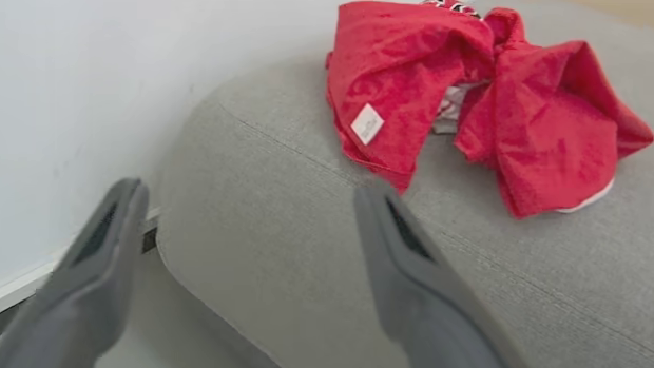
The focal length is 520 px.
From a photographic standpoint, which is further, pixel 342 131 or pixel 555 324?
pixel 342 131

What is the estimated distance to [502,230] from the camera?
17.07 inches

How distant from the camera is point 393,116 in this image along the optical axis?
0.46 meters

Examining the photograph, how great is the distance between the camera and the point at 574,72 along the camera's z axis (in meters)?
0.44

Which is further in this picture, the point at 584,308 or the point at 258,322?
the point at 258,322

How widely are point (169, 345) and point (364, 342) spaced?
31.2 cm

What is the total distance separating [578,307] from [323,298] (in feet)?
0.65

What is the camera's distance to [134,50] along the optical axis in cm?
57.0

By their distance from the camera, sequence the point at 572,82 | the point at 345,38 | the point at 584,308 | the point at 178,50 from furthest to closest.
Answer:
1. the point at 178,50
2. the point at 345,38
3. the point at 572,82
4. the point at 584,308

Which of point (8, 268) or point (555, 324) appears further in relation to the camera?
point (8, 268)

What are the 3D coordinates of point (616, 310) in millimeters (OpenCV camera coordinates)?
(202, 89, 401)

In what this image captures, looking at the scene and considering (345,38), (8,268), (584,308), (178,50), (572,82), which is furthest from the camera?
(178,50)

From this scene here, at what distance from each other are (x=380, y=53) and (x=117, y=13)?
0.29 meters

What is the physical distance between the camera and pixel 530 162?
423 millimetres

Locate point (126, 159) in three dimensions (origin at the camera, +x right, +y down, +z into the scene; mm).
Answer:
(-261, -31, 644)

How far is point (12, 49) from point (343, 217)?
346mm

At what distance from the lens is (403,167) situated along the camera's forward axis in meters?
0.44

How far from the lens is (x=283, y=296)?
507 millimetres

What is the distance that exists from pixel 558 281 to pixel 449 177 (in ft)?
0.37

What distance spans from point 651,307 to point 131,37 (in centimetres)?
53.9

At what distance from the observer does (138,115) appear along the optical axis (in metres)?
0.63

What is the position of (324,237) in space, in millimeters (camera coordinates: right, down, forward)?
(-3, 48, 467)

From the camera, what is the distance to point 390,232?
0.295ft
